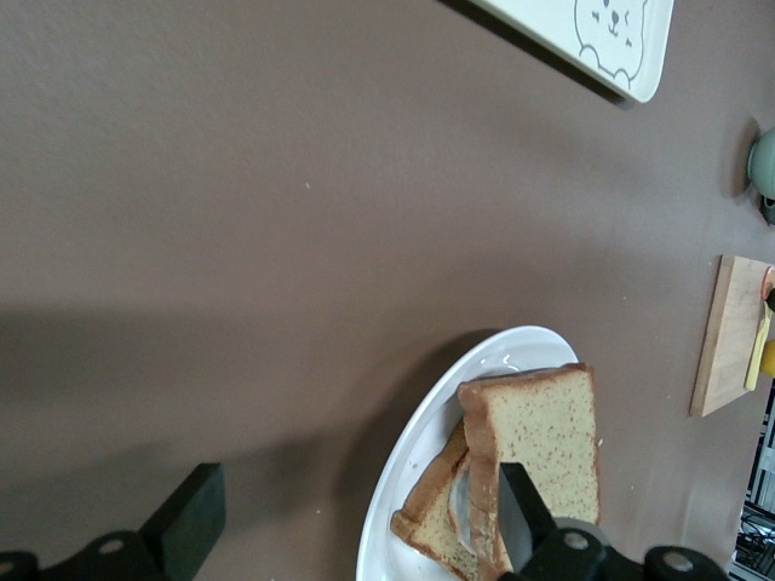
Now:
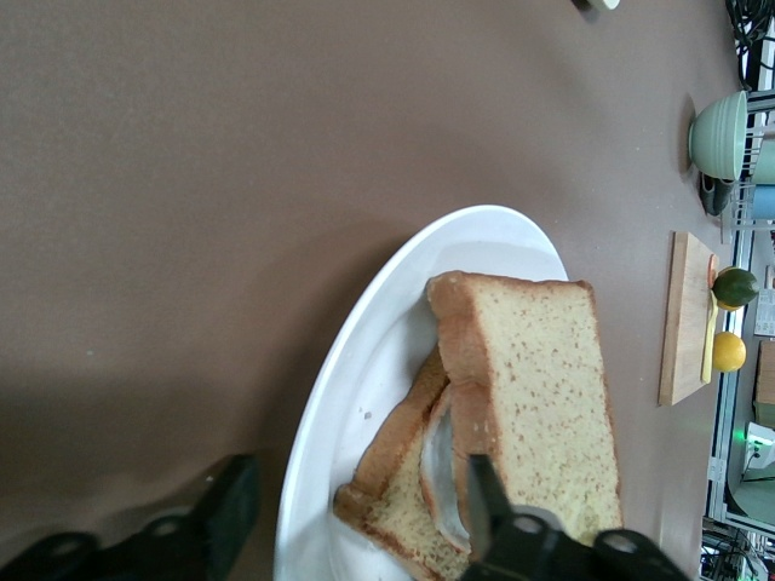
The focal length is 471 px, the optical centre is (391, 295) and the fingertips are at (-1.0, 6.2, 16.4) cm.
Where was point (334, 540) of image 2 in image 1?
[390, 546]
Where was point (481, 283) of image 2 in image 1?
[495, 391]
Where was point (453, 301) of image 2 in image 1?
[474, 404]
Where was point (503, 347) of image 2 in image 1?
[507, 434]
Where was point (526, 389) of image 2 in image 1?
[523, 460]
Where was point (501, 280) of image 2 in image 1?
[511, 384]
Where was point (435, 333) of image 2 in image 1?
[463, 413]
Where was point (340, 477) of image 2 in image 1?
[395, 506]
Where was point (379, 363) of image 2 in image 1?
[425, 431]
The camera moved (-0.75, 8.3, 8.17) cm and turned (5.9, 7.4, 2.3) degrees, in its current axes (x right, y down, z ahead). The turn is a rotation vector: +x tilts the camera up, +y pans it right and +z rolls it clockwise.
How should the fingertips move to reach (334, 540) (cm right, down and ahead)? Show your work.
Match in image 1: (390, 546)
Lens distortion: small
Corrected for the turn = (390, 546) rotated by (-5.9, -7.4, -2.3) degrees = (339, 616)
Shift in y = 616 − 540 = 76 px
Pixels from centre = 616 − 295 = 321 px
Depth = (focal length × move down − pixels from centre × move ahead) ÷ shift = (471 × 8.3 − 321 × 8.17) ÷ 76 = (3909.3 − 2622.57) ÷ 76 = 1286.73 ÷ 76 = 16.9 cm
Right of the camera = (x − centre x) × depth ÷ focal length = (334 − 391) × 16.9 ÷ 471 = -2.0 cm
Down from the camera = (y − centre y) × depth ÷ focal length = (540 − 295) × 16.9 ÷ 471 = 8.8 cm
From the fingertips = (right, down, depth) − fingertips = (-2.0, 8.8, 16.9) − (-1.0, 6.2, 16.4) = (-1.0, 2.6, 0.5) cm
Between the fingers? no
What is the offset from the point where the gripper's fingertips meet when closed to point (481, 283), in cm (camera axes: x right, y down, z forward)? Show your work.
Match in image 1: (495, 391)
Lens distortion: small
Corrected for the turn = (495, 391) rotated by (-5.9, -7.4, -2.3) degrees = (439, 437)
Shift in y = 437 − 283 = 154 px
Pixels from centre = 437 − 295 = 142 px
Depth = (focal length × move down − pixels from centre × move ahead) ÷ shift = (471 × 8.3 − 142 × 8.17) ÷ 154 = (3909.3 − 1160.14) ÷ 154 = 2749.16 ÷ 154 = 17.9 cm
Right of the camera = (x − centre x) × depth ÷ focal length = (481 − 391) × 17.9 ÷ 471 = 3.4 cm
Down from the camera = (y − centre y) × depth ÷ focal length = (283 − 295) × 17.9 ÷ 471 = -0.5 cm
From the fingertips = (right, down, depth) − fingertips = (3.4, -0.5, 17.9) − (-1.0, 6.2, 16.4) = (4.4, -6.7, 1.5) cm
Between the fingers? no
